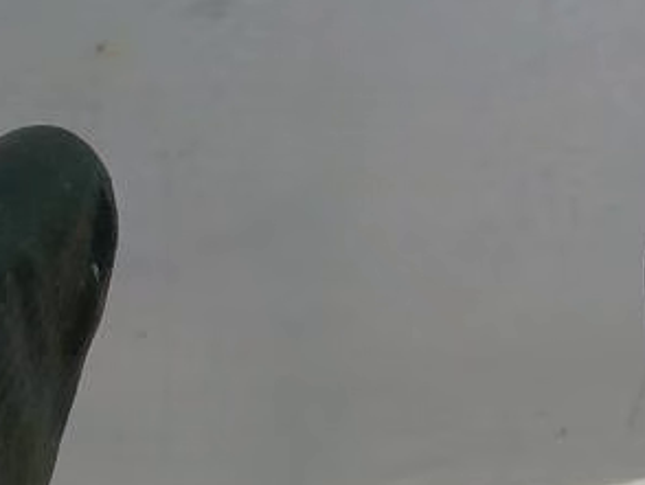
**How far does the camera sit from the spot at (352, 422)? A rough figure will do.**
87 cm.

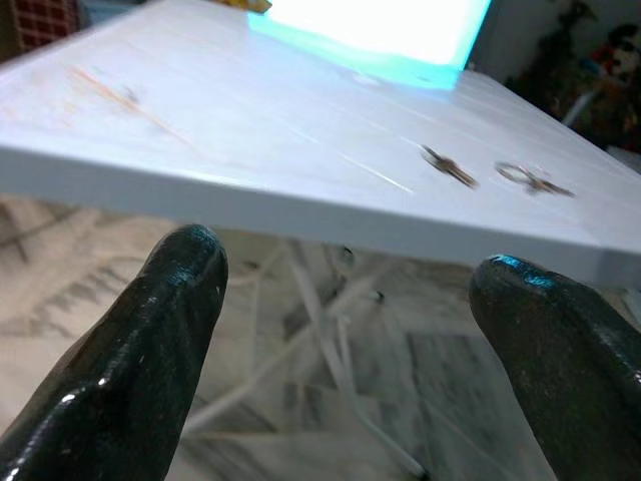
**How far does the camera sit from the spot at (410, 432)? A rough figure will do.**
97 cm.

